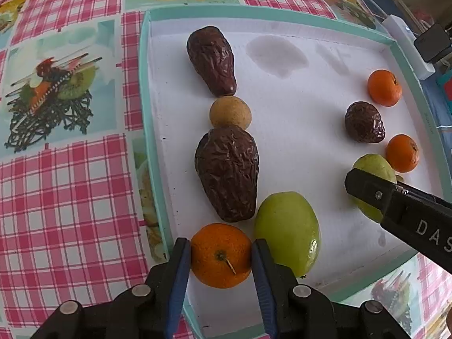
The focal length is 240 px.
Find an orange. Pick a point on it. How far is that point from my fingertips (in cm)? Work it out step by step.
Where the fingertips would meet: at (217, 244), depth ~ 13.1 cm
Orange: at (221, 249), depth ~ 11.9 cm
Ahead = object depth - fingertip depth = 11.9 - 13.1 = -1.2 cm
Right of the fingertips ~ 0.2 cm
Down from the fingertips ~ 0.0 cm
Distance = sqrt(ahead**2 + right**2 + down**2) = sqrt((-1.2)**2 + 0.2**2 + 0.0**2) = 1.2 cm
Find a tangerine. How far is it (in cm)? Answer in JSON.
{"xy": [402, 151], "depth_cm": 17.2}
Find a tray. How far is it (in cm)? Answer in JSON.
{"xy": [305, 147], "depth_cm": 17.7}
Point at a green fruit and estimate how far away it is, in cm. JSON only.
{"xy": [285, 219], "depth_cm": 12.9}
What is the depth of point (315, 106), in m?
0.188
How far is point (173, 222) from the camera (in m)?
0.147
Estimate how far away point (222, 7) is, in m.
0.164
